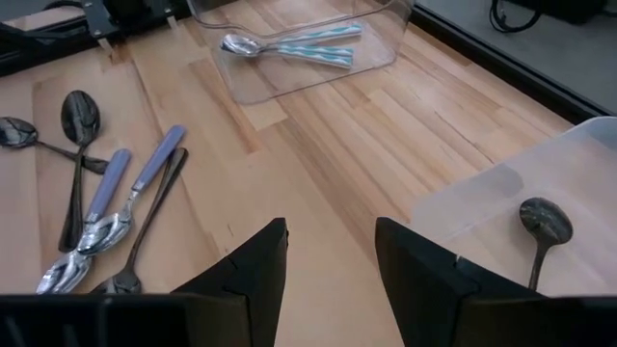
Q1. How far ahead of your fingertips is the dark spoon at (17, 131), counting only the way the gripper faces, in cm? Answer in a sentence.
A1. The forward distance from the fingertips along the tool axis to the dark spoon at (17, 131) is 26.4 cm.

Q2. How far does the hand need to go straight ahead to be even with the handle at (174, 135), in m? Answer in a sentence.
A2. To be level with the handle at (174, 135), the gripper must still advance 0.253 m.

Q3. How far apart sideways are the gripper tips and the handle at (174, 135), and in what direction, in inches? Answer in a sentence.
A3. With respect to the gripper tips, the lateral displacement of the handle at (174, 135) is 6.3 in left.

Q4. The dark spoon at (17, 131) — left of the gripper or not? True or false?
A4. True.

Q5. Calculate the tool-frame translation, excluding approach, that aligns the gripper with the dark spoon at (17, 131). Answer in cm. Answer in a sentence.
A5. In the tool frame, pointing the fingers straight at the dark spoon at (17, 131) calls for a shift of 35.2 cm left and 2.5 cm down.

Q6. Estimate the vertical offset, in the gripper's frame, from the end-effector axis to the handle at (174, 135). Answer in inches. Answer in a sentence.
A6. For the arm to point straight at the handle at (174, 135), its up/down shift in the end effector's frame is 1.1 in down.

